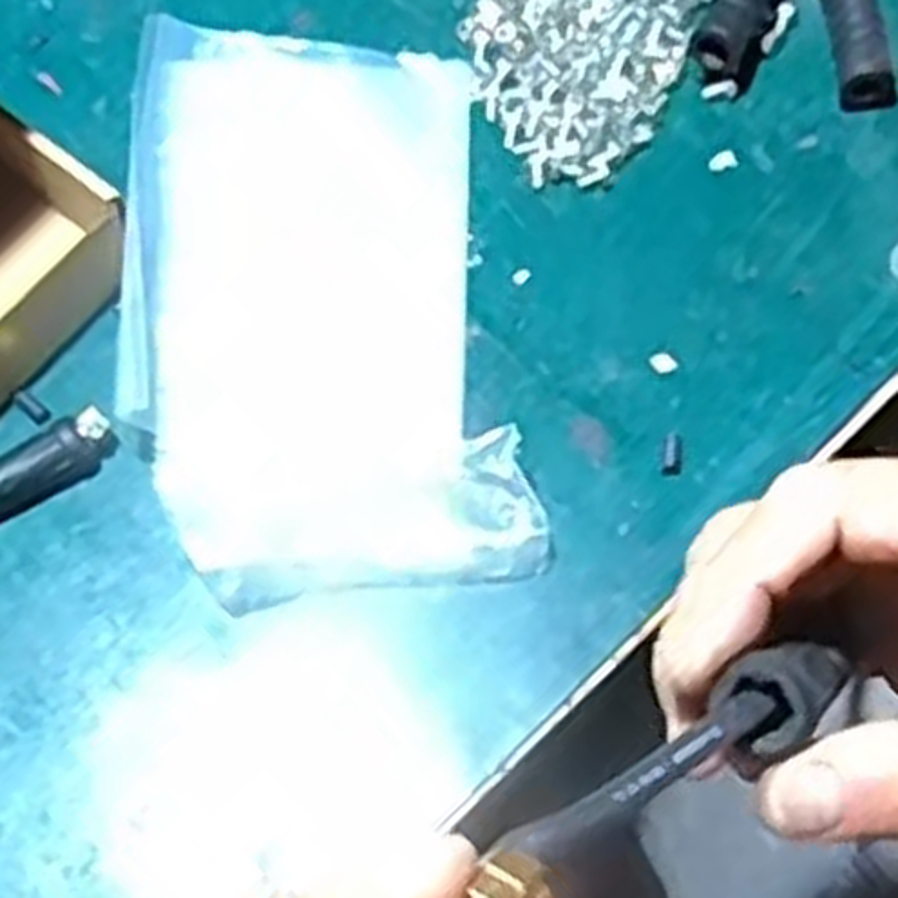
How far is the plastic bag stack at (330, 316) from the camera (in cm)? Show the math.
Opposite edges: (255, 33), (255, 611)
Physical span ≈ 24.0 cm
Span in the image = 611 - 33 = 578 px
Focal length ≈ 1440 px
Depth = focal length * physical span / span in the image = 1440 * 24.0 / 578 = 59.8 cm
